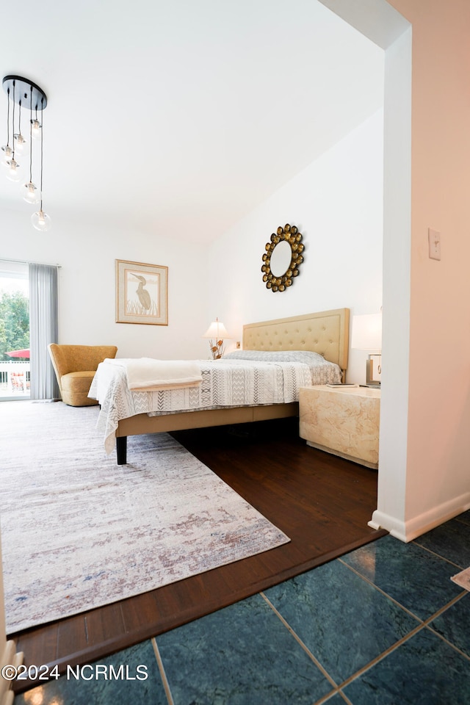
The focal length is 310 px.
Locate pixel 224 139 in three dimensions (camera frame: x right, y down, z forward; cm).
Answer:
(-10, -206, 298)

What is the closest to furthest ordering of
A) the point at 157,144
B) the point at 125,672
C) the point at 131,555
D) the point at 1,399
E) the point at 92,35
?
the point at 125,672, the point at 131,555, the point at 92,35, the point at 157,144, the point at 1,399

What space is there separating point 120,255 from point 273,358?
11.2 feet

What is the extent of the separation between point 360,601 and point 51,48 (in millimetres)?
3392

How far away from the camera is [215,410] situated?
228 centimetres

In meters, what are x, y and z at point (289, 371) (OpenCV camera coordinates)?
(0.46, 0.16, 2.57)

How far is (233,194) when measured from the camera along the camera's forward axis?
159 inches

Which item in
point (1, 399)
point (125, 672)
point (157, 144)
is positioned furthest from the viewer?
point (1, 399)

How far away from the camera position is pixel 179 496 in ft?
5.13

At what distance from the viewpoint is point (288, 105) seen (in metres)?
2.54

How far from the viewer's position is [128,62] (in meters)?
2.16

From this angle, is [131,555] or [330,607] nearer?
[330,607]

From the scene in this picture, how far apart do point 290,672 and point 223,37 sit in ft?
10.1

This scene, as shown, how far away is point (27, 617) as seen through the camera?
85cm

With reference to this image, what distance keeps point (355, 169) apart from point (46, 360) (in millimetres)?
4652

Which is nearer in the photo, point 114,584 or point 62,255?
point 114,584

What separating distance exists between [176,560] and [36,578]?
0.45m

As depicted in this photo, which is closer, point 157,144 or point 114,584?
point 114,584

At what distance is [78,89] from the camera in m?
2.37

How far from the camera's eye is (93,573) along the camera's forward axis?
1.02 m

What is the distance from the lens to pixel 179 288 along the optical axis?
18.5 ft

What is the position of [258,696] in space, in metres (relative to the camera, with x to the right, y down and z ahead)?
(0.05, 0.73, 0.65)

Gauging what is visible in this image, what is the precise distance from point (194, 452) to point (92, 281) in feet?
12.5
